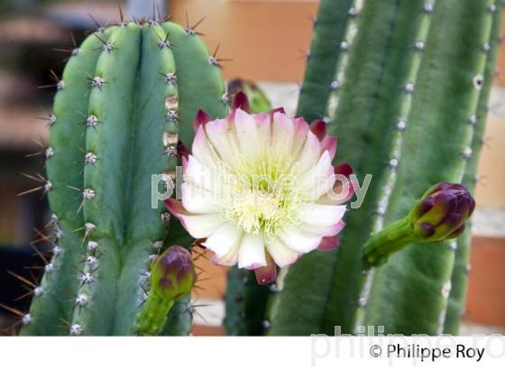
Tell me the distance between the pale green cactus stem at pixel x=118, y=171 and the cactus flower at pixel x=261, y=189. (in mm) 139
How wide must the gripper open to fit around the cactus flower at pixel x=261, y=189 in mm? 120
What's the z-distance of the pale green cactus stem at pixel x=118, y=171 from the camera in mm? 931
